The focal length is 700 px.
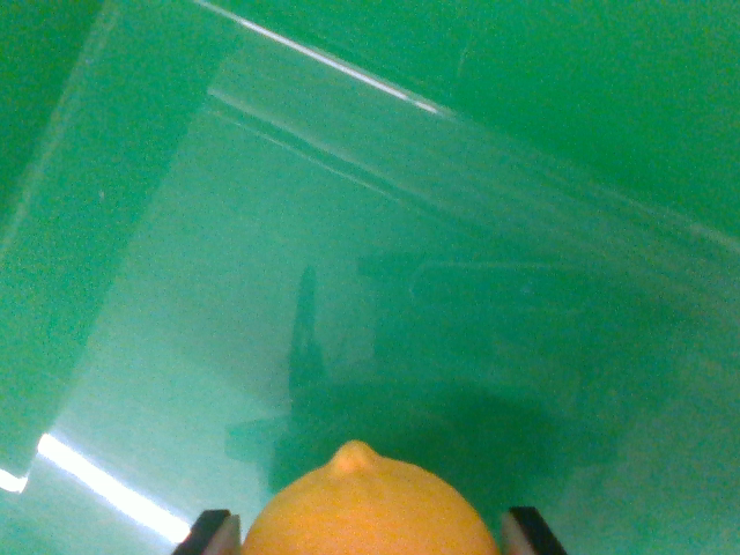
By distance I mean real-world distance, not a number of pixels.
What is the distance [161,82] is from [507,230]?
88 mm

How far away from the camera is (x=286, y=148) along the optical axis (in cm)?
16.6

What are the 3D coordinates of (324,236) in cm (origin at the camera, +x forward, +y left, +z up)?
(16.6, 1.2, 1.2)

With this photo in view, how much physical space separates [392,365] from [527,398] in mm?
32

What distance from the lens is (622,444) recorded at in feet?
0.529

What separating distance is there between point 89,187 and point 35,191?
0.043ft

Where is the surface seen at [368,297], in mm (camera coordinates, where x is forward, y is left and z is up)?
(165, 2, -3)

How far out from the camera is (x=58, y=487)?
0.171 m

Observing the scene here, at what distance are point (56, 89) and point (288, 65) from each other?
54mm

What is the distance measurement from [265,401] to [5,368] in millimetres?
64

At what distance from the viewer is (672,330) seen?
6.30 inches

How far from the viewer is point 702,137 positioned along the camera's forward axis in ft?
0.450

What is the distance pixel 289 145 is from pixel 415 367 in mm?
60

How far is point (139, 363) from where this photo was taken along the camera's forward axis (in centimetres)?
17.0

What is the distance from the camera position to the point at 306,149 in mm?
166

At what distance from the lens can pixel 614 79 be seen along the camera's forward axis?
13.3 cm

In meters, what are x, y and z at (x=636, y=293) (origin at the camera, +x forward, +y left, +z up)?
(0.160, -0.059, -0.002)

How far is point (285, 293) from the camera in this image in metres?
0.167
